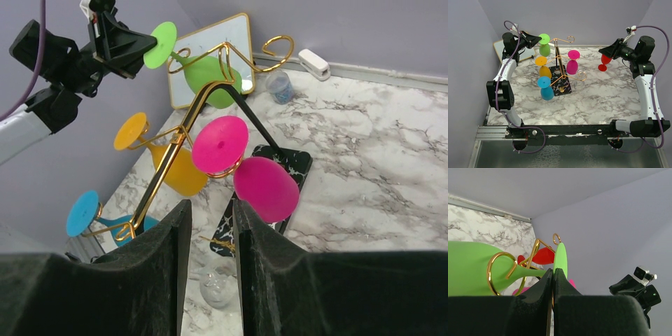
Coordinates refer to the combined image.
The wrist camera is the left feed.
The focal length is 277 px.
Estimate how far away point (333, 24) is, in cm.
58.0
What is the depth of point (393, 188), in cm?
47.0
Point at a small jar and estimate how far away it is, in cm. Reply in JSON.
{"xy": [280, 85], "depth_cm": 65.5}
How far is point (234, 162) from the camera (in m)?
0.29
